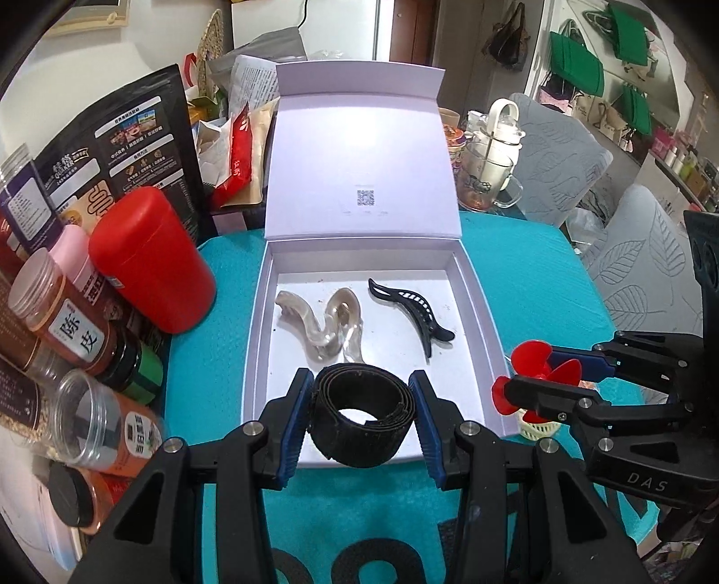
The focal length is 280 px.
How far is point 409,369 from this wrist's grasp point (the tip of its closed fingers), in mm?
149

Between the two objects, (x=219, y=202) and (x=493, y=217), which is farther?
(x=493, y=217)

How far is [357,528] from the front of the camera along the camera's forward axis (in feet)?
0.594

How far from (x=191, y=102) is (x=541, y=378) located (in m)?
0.640

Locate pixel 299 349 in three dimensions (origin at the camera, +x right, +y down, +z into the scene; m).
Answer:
(-0.060, 0.046, 0.275)

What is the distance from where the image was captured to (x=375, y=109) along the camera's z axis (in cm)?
30.0

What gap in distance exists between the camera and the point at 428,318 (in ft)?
0.925

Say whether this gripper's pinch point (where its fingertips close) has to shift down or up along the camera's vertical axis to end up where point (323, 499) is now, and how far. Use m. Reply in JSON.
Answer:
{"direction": "down", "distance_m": 0.136}

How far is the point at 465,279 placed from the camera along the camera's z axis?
29.2cm

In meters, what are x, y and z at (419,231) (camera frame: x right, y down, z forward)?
(0.068, -0.080, 0.294)

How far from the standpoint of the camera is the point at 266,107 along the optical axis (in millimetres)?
308

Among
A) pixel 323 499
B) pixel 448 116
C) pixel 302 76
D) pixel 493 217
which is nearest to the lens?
pixel 323 499

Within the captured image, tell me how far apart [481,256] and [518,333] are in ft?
0.404

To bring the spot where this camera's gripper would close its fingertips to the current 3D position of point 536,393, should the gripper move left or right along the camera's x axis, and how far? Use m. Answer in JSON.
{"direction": "right", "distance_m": 0.089}

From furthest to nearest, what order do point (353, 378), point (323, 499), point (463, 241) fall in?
1. point (463, 241)
2. point (323, 499)
3. point (353, 378)

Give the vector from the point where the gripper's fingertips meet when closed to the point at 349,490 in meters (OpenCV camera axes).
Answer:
(-0.007, 0.129, 0.071)

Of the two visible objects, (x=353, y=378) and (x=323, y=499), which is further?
(x=323, y=499)

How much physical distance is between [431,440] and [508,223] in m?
0.432

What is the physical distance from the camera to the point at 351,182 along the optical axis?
0.956ft

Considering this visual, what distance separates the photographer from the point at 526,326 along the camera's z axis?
30.2cm

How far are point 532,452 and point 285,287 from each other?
0.970 ft

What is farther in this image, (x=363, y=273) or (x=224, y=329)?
(x=363, y=273)

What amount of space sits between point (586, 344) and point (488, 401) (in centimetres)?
20.6

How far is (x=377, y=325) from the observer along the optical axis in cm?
29.5

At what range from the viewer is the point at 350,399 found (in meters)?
0.120

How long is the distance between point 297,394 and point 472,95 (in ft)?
10.224

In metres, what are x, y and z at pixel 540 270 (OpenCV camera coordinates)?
(0.278, -0.051, 0.352)
